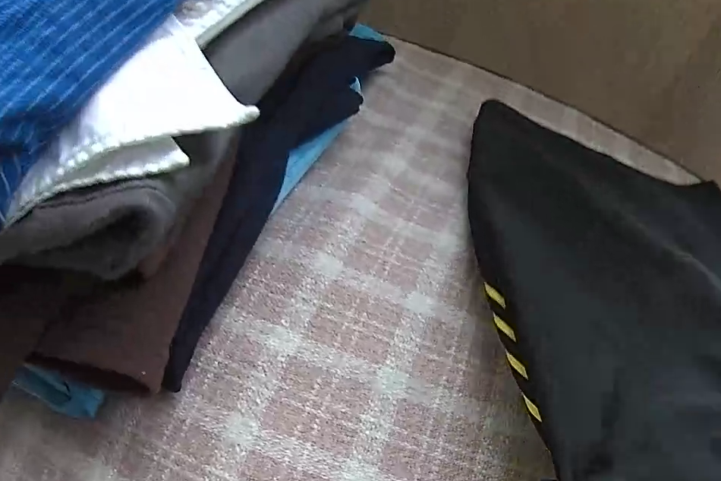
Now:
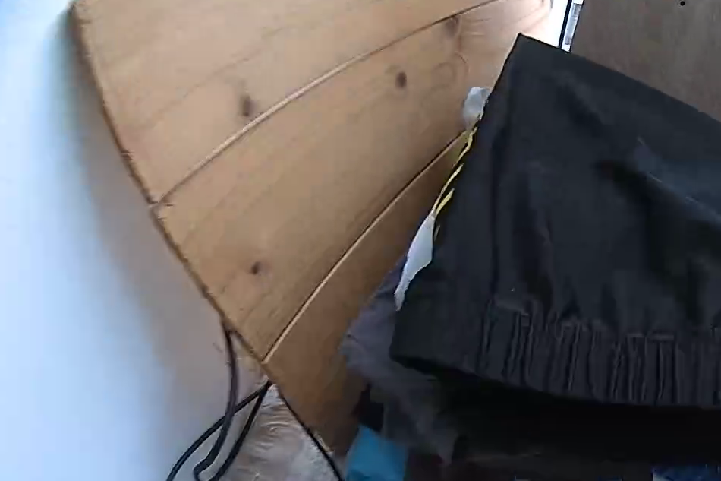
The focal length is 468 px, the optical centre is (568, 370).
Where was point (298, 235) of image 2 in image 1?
out of view
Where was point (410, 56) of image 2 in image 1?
out of view
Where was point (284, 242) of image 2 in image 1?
out of view
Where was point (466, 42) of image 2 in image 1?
out of view
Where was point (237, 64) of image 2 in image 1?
out of view
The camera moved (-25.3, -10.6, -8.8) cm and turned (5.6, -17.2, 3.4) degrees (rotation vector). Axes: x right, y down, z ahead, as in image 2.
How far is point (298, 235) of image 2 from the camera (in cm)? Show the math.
In image 1: out of view, so can't triangulate
Depth ≈ 17.9 cm
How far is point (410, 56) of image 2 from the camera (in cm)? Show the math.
In image 1: out of view, so can't triangulate
Depth ≈ 21.5 cm
